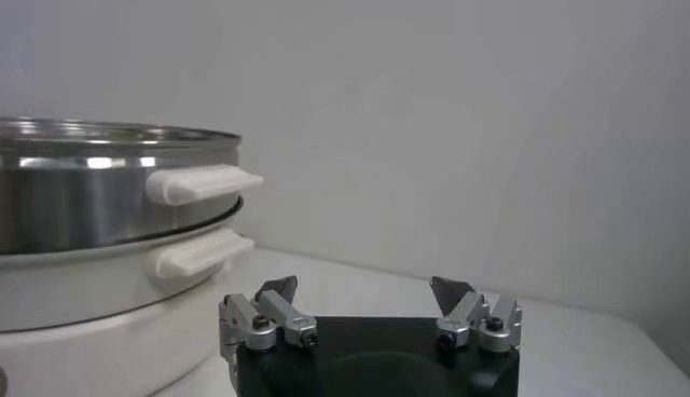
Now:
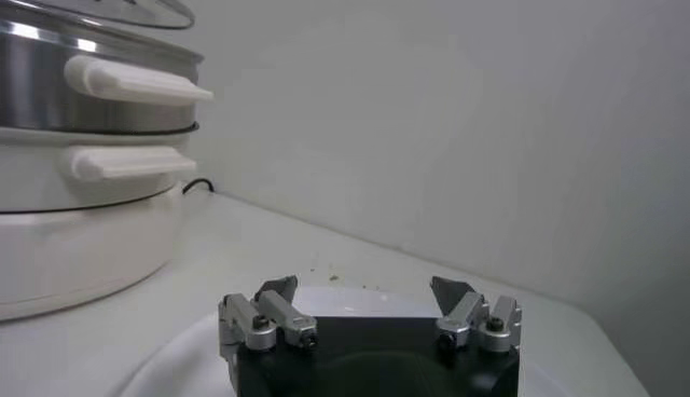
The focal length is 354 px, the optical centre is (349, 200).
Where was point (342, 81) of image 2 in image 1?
[359, 127]
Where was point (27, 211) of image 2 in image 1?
[121, 312]
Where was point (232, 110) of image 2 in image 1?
[257, 166]
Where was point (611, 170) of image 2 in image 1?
[631, 182]
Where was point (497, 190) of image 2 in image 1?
[522, 212]
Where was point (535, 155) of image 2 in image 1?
[554, 176]
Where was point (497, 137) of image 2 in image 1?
[515, 163]
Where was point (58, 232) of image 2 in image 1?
[146, 325]
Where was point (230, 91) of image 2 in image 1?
[253, 148]
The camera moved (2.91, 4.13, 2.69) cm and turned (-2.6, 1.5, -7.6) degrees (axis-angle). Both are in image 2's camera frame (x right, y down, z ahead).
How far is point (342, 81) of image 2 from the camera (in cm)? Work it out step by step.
In image 1: (359, 127)
Lens distortion: small
With the camera's turn undone = (359, 127) rotated by (2.6, -1.5, 7.6) degrees = (361, 112)
Shift in y = 112 - 81 = 31 px
Pixels from centre = 112 - 200 = -88 px
Depth = (focal length × move down - pixels from centre × move ahead) / shift = (354 × 4.13 - (-88) × 2.69) / 31 = (1462.02 - (-236.72)) / 31 = 1698.74 / 31 = 54.8 cm
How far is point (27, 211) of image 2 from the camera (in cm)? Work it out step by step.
In image 1: (121, 312)
Lens distortion: small
With the camera's turn undone = (121, 312) rotated by (2.6, -1.5, 7.6) degrees = (98, 265)
Shift in x = 98 - 27 = 71 px
Pixels from centre = 98 - 349 = -251 px
Depth = (focal length × move right - pixels from centre × move ahead) / shift = (354 × 2.91 - (-251) × 2.69) / 71 = (1030.14 - (-675.19)) / 71 = 1705.33 / 71 = 24.0 cm
